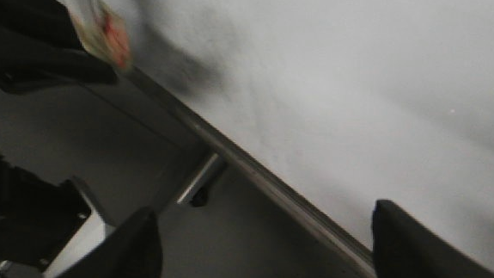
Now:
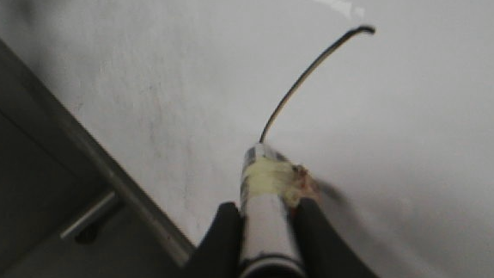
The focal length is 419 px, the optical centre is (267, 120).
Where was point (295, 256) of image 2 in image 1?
on the gripper
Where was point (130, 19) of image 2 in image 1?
out of view
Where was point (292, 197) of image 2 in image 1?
moved
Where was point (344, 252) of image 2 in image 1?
on the gripper
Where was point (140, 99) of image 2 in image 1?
[203, 51]
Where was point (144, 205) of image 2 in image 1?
[225, 144]
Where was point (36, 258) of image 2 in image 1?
[162, 224]
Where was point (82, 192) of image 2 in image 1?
[188, 161]
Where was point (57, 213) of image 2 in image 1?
[170, 182]
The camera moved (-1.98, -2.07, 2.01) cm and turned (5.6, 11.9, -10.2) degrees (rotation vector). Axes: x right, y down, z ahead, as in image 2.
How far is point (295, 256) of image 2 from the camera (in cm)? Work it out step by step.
Same point in image 1: it moves with the camera, so can't triangulate
Depth by eye ≈ 8.4 cm
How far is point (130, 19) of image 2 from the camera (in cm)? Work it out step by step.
Same point in image 1: out of view, so can't triangulate
Depth by eye ≈ 28.7 cm
